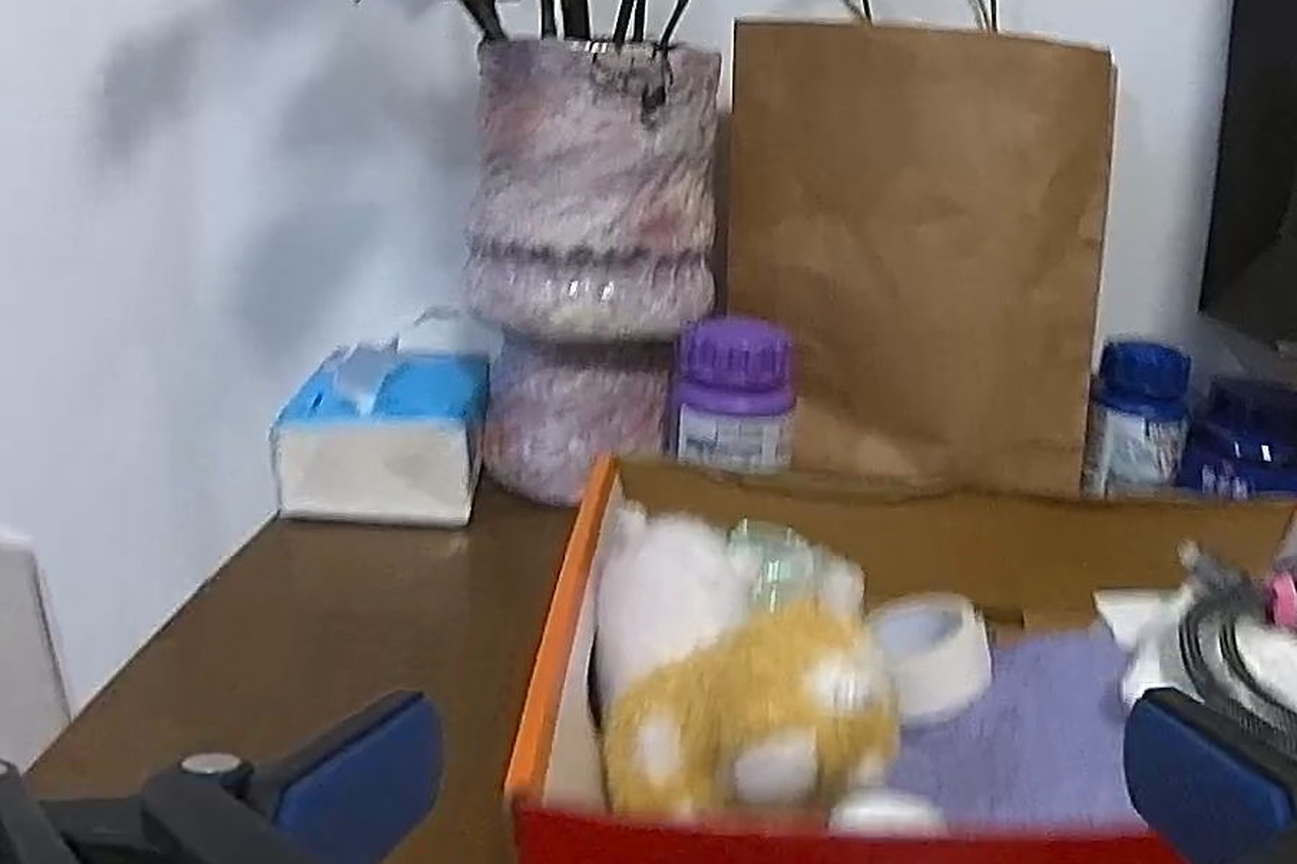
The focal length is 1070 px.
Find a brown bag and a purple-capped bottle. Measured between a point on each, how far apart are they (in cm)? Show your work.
Brown bag: at (916, 179), depth ≈ 53.1 cm
Purple-capped bottle: at (733, 380), depth ≈ 51.6 cm
Gap in the image plane ≈ 13.8 cm
Depth gap = 53.1 - 51.6 = 1.5 cm
Total distance = √(gap in the image plane² + depth gap²) = √(13.8² + 1.5²) = 13.9 cm
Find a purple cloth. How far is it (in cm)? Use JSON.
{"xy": [1035, 755], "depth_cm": 33.2}
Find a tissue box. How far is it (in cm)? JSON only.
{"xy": [381, 439], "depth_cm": 49.6}
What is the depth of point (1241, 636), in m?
0.33
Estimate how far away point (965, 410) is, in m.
0.56
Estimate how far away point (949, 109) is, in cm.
51.8
